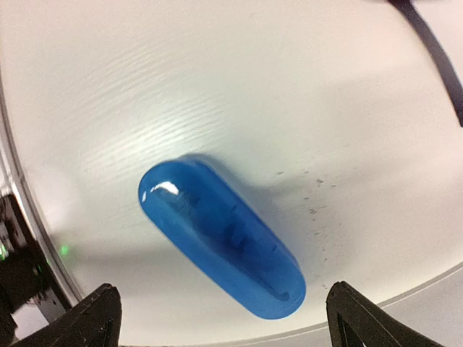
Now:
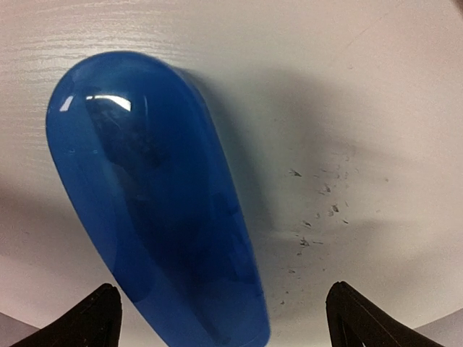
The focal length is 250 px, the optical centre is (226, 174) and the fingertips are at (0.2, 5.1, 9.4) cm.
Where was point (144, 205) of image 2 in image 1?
[203, 228]
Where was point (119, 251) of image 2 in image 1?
[203, 261]
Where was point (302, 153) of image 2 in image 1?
[277, 159]
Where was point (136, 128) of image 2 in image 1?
[179, 192]
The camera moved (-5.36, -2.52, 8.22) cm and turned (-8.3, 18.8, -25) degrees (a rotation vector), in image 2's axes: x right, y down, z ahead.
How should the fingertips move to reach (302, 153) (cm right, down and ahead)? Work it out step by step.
Match in image 1: (277, 159)
Lens distortion: small
Corrected for the turn = (277, 159) rotated by (8.3, -18.8, 25) degrees = (206, 129)
Disparity in x = 206 − 302 = -96 px
Pixels from centre = 206 − 226 = -20 px
Depth = (focal length × move right − pixels from centre × move ahead) ÷ disparity = (250 × (-5.36) − (-20) × 8.22) ÷ (-96) = (-1340 − (-164.4)) ÷ (-96) = -1175.6 ÷ (-96) = 12.2 cm
Right of the camera ≈ 3.9 cm
Down from the camera ≈ -1.0 cm
Offset = (right, down, depth) − fingertips = (3.9, -1.0, 12.2) − (0.2, 5.1, 9.4) = (3.7, -6.1, 2.8) cm
Would the fingertips close on that exact spot? no
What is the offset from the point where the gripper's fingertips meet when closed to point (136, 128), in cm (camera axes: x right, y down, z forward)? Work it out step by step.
Match in image 1: (179, 192)
Lens distortion: too large to triangulate
Depth ≈ 7.6 cm
Right of the camera ≈ -2.9 cm
Down from the camera ≈ -1.5 cm
Offset = (right, down, depth) − fingertips = (-2.9, -1.5, 7.6) − (0.2, 5.1, 9.4) = (-3.1, -6.6, -1.8) cm
Would the fingertips close on that exact spot? no
